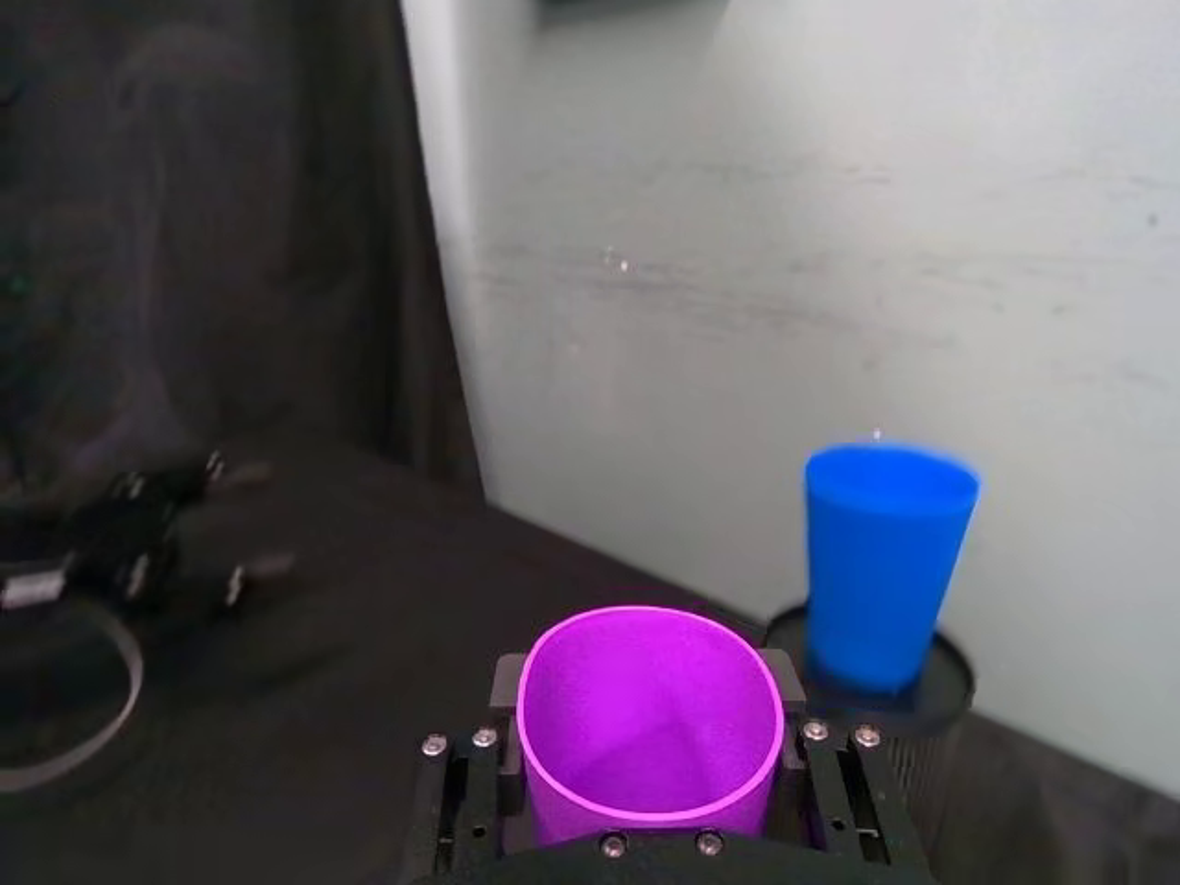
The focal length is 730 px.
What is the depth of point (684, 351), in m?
0.839
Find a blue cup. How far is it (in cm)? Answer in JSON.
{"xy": [878, 520], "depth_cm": 25.2}
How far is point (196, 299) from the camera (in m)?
0.798
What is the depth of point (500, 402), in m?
1.090
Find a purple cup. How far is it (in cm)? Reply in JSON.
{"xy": [649, 710], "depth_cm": 16.8}
